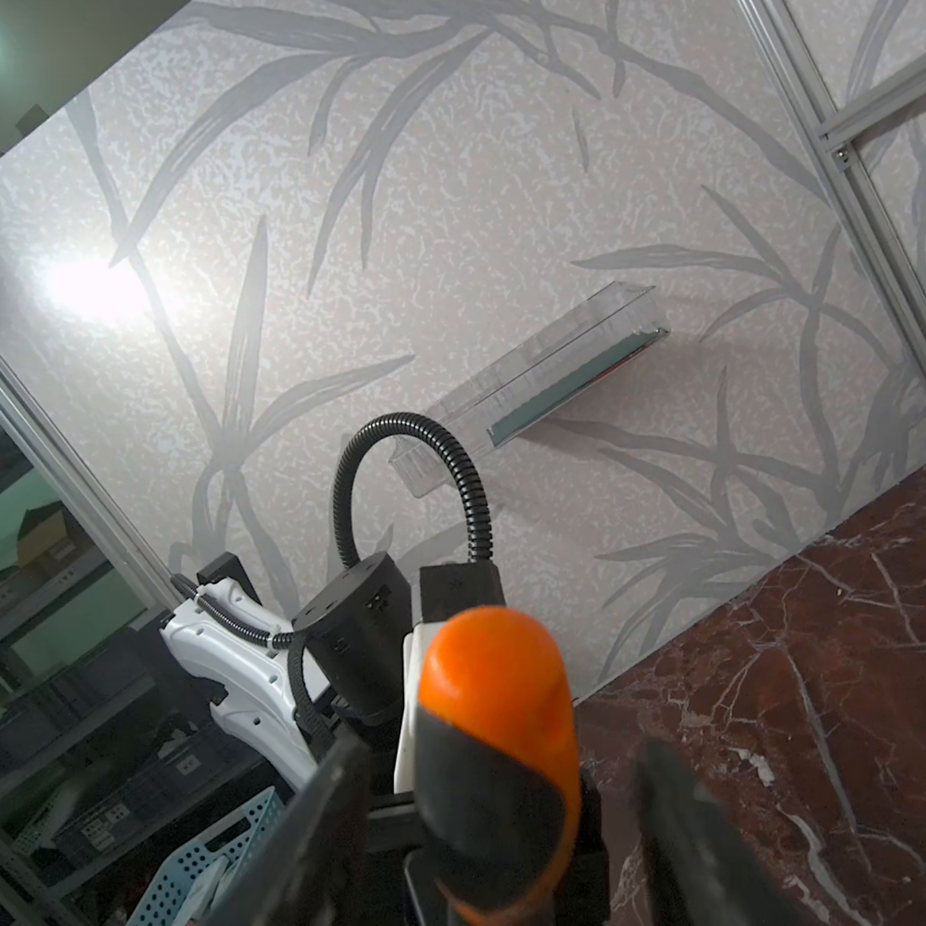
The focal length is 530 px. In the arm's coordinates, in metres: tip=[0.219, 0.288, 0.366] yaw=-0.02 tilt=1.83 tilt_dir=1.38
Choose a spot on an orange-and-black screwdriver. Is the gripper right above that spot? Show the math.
Orange-and-black screwdriver: pixel (501, 660)
Spot straight below the gripper: below the image
Error right in the image ≈ 0.015 m
Error up in the image ≈ -0.015 m, after correcting for the viewing angle (in raw pixels, the point is above the landing spot)
Image right, in the arm's axes = (cos(yaw), sin(yaw)) = (cos(-0.02), sin(-0.02)) = (1.000, -0.020)
Image up, in the arm's axes = (-sin(yaw), cos(yaw)) = (0.020, 1.000)
Move = error right * image right + error up * image up = 0.015 * (1.000, -0.020) + (-0.015) * (0.020, 1.000) = (0.015, -0.015) m
New position = tip + move = (0.219, 0.288) + (0.015, -0.015) = (0.234, 0.273) m
Length of the move = sqrt(0.015^2 + (-0.015)^2) = 0.021 m
Lined up (within 0.02 m)? 0.021 >= 0.02, so no
